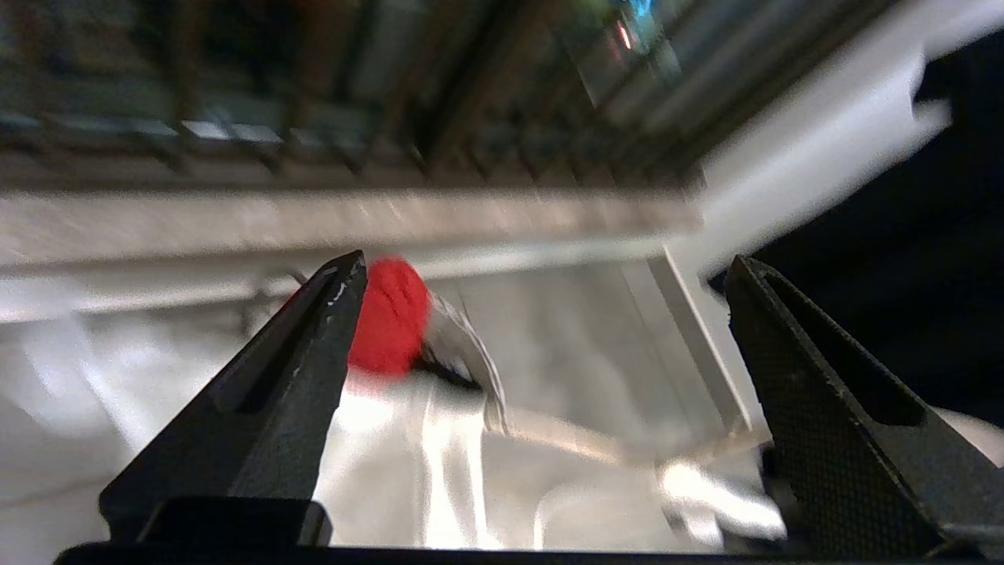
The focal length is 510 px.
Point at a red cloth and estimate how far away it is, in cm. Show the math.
Location: (385, 350)
Endpoints: (380, 373), (404, 261)
Size in pixels = sqrt((404 - 380)^2 + (373 - 261)^2) = 115 px
Actual size ≈ 16.5 cm
Distance = focal length * actual size / size in pixels = 510 * 16.5 / 115 = 73.2 cm
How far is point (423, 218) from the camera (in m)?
0.939
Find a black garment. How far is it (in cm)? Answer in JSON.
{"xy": [894, 260], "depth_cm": 65.8}
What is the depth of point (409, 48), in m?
0.671
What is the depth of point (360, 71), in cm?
72.6
